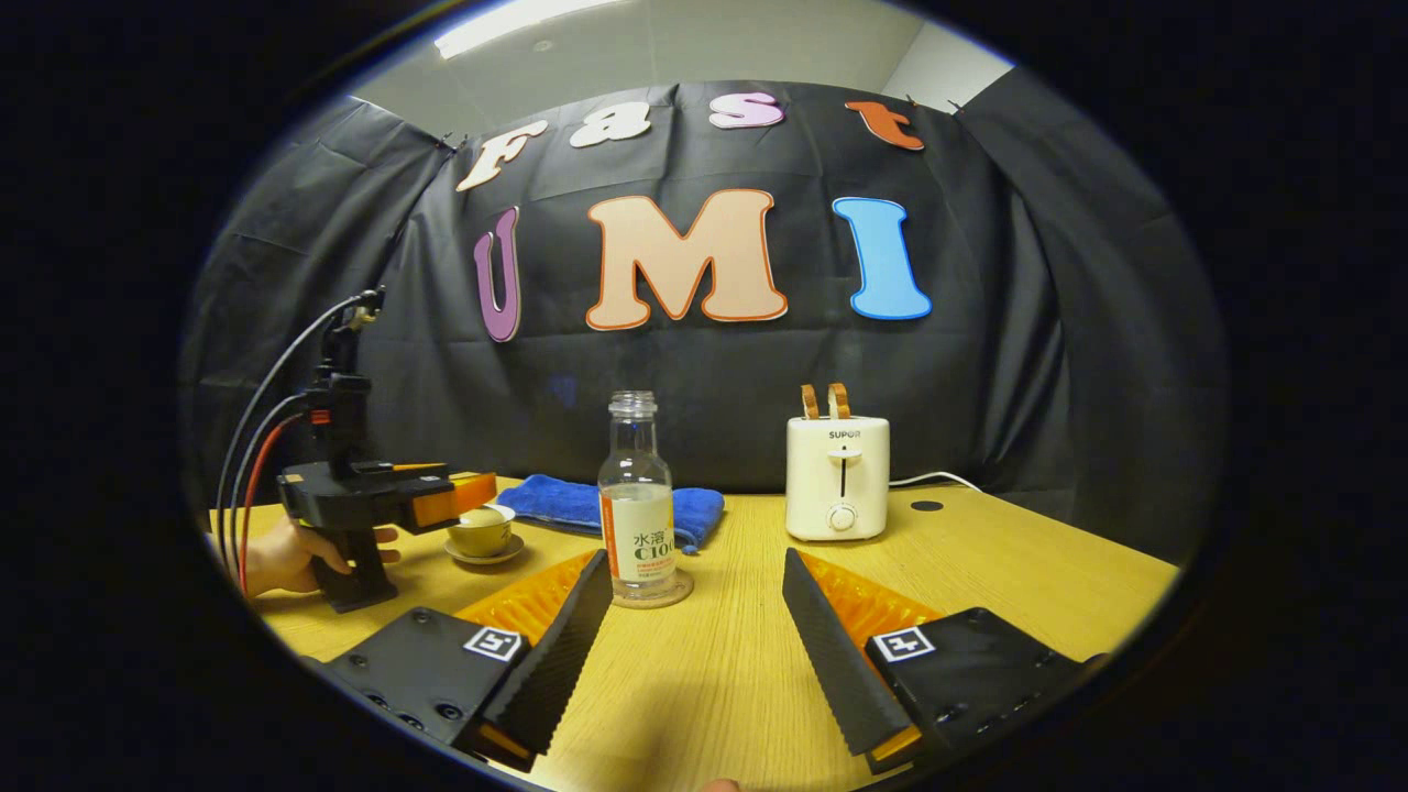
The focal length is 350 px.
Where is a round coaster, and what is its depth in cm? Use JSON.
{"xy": [673, 595], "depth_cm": 29.0}
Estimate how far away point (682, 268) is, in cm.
61.8
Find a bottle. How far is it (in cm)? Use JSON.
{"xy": [637, 506], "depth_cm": 27.4}
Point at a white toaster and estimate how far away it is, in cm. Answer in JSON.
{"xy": [837, 477], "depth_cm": 39.1}
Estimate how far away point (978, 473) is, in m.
0.562
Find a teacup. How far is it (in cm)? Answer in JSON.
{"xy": [481, 532], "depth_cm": 29.2}
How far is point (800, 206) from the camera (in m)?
0.590
